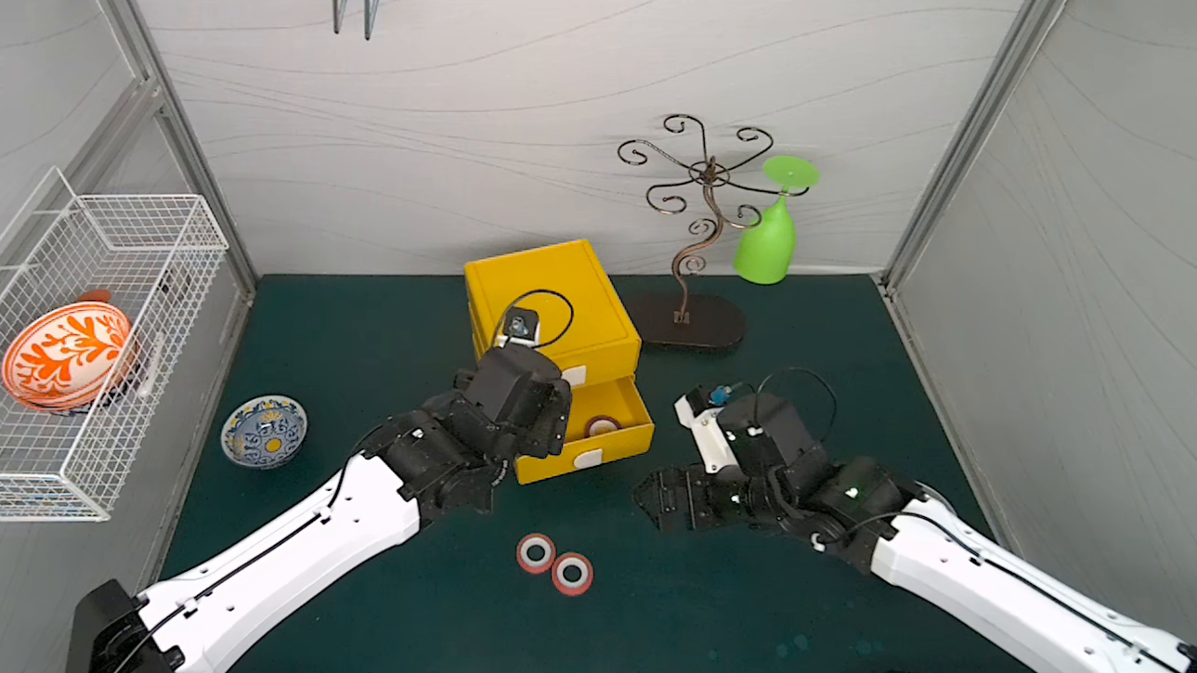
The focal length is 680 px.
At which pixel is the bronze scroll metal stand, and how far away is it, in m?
(678, 317), 1.154 m
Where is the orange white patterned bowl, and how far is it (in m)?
(67, 356), 0.683 m
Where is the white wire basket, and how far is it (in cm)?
(43, 383), 65.8 cm
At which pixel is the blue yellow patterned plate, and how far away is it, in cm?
(264, 433), 101.6 cm
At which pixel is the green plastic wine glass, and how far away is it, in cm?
(763, 251), 97.5 cm
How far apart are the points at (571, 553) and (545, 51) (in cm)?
68.8
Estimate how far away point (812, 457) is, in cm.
60.0
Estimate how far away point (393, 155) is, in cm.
107.6
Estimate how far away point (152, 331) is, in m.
0.671
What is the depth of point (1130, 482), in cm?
77.5
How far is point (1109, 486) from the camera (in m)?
0.777
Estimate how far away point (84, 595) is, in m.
0.422
